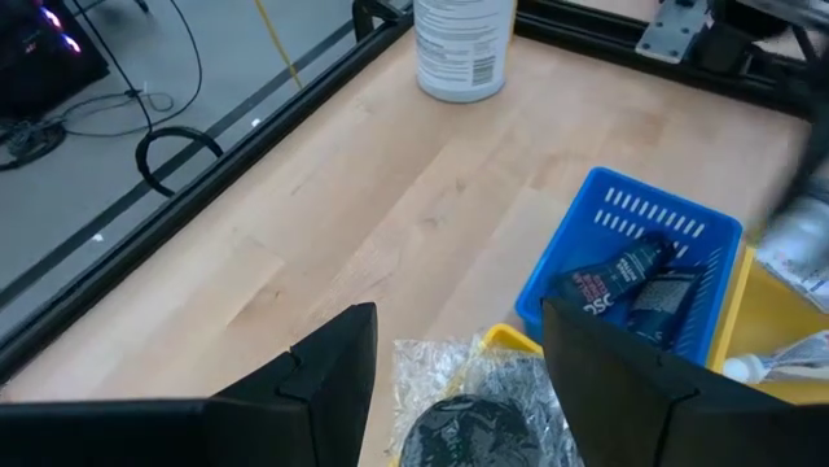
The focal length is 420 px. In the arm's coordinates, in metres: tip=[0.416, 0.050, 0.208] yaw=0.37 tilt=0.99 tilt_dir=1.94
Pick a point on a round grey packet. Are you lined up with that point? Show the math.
Round grey packet: at (473, 422)
Going straight down, the gripper lands at: (440, 427)
Gap right in the image ≈ 0.017 m
Gap up in the image ≈ 0.002 m
Image right, in the arm's axes = (cos(yaw), sin(yaw)) = (cos(0.37), sin(0.37)) = (0.932, 0.362)
Image up, in the arm's axes = (-sin(yaw), cos(yaw)) = (-0.362, 0.932)
Move = gap right * image right + gap up * image up = 0.017 * (0.932, 0.362) + 0.002 * (-0.362, 0.932) = (0.015, 0.008) m
Target = tip + move = (0.416, 0.050) + (0.015, 0.008) = (0.431, 0.058) m
Length of the move = sqrt(0.015^2 + 0.008^2) = 0.017 m
Lined up (within 0.02 m)? 0.017 < 0.02, so yes
